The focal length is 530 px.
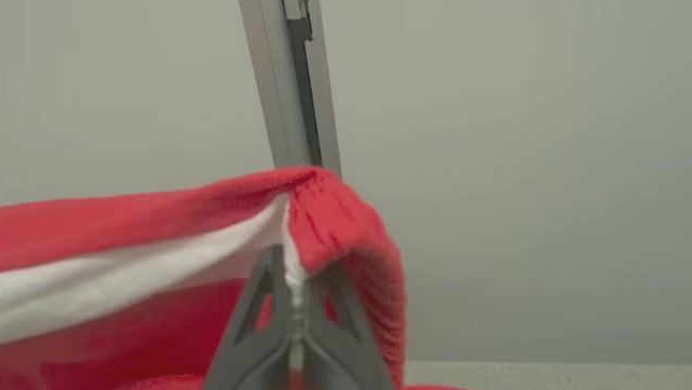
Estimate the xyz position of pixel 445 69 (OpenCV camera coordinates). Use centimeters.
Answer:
(8.4, -10.8, 47.6)

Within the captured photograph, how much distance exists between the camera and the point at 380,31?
1.539 feet

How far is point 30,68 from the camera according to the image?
52.8 centimetres

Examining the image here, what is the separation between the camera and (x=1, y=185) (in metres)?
0.607

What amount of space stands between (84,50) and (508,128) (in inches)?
16.35

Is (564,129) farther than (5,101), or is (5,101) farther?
(5,101)

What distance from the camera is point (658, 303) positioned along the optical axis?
555 millimetres

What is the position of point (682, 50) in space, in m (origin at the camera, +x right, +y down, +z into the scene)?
(0.261, -0.113, 0.443)

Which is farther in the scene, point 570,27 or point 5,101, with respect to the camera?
point 5,101

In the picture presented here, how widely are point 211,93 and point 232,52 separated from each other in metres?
0.048

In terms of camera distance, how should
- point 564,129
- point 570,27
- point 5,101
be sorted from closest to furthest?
point 570,27 < point 564,129 < point 5,101

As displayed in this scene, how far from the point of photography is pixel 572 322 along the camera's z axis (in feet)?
1.914

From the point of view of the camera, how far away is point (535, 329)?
1.954ft

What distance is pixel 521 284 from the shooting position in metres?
0.570

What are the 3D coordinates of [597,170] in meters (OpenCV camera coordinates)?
(0.222, -0.021, 0.499)

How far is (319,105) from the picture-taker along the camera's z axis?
1.676 feet

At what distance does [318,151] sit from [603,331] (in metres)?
0.354

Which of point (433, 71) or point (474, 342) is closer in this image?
point (433, 71)

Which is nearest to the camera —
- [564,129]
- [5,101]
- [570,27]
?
[570,27]

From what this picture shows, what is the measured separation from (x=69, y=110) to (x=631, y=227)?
575 mm

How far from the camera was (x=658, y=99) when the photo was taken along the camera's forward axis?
18.23 inches

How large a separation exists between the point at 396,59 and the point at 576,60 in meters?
0.145

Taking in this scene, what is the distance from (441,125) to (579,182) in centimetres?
13.5
